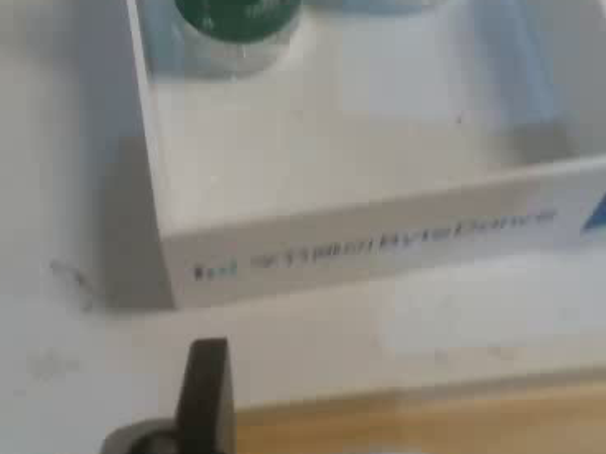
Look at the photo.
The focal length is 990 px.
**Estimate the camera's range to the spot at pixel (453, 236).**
The depth is 0.416 m.

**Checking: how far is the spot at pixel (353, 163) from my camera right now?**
The depth is 0.465 m.

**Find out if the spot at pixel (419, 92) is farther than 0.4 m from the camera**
Yes

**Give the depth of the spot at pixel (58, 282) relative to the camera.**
It's 0.436 m away.

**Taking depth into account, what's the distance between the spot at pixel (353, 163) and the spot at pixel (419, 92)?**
~0.051 m

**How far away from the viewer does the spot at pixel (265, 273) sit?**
The depth is 0.413 m.

